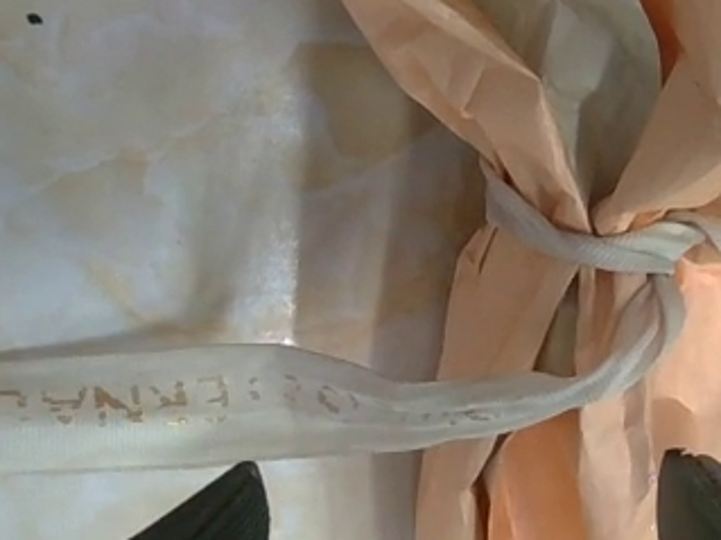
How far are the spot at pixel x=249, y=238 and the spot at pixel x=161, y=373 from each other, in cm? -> The segment joining the spot at pixel x=249, y=238 and the spot at pixel x=161, y=373 has a length of 3.4 cm.
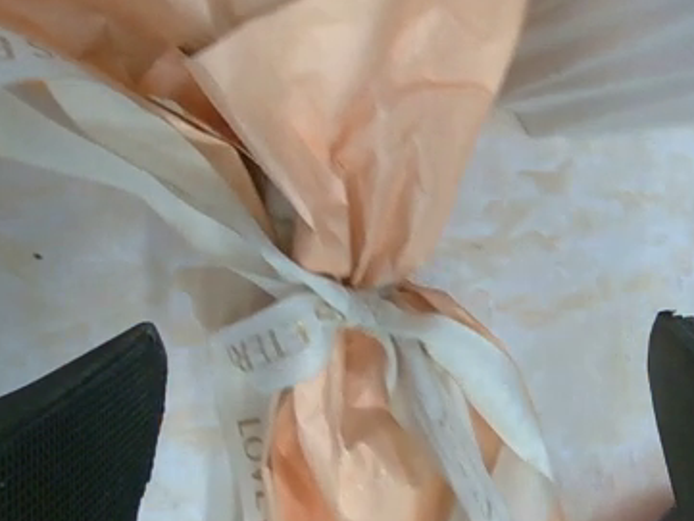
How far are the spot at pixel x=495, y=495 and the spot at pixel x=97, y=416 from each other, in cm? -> The segment joining the spot at pixel x=495, y=495 and the spot at pixel x=97, y=416 has a length of 18.1 cm.
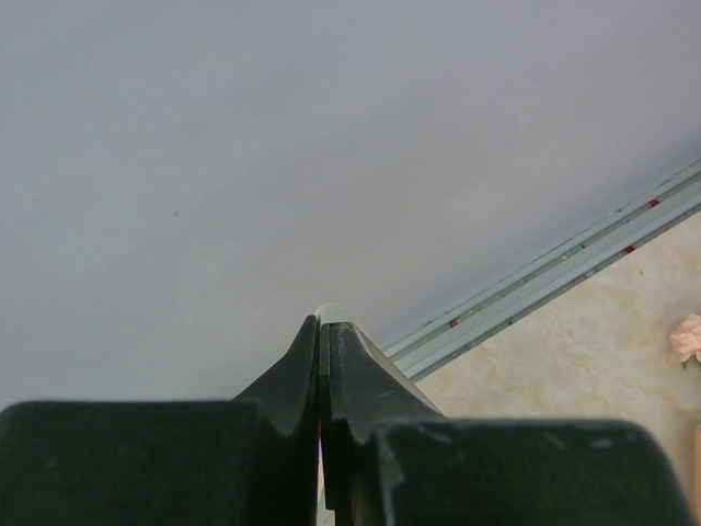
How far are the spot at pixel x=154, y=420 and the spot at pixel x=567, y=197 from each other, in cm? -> The segment joining the spot at pixel x=154, y=420 and the spot at pixel x=567, y=197 has a length of 51.5 cm.
